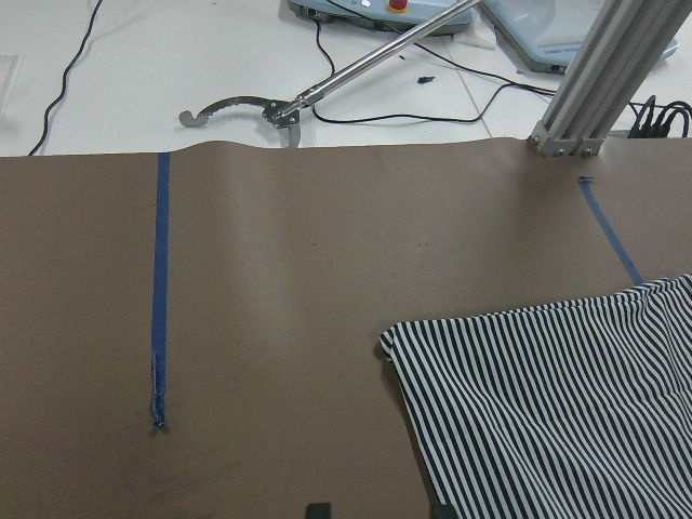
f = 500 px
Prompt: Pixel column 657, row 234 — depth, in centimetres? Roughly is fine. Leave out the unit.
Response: 48

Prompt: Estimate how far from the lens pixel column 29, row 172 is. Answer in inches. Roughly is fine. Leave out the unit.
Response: 17

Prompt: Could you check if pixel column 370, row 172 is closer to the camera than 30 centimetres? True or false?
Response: False

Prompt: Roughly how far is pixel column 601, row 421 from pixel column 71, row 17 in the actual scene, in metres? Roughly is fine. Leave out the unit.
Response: 0.84

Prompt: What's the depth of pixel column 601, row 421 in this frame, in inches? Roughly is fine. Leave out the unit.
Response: 14

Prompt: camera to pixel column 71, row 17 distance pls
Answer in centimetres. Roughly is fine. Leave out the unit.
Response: 74

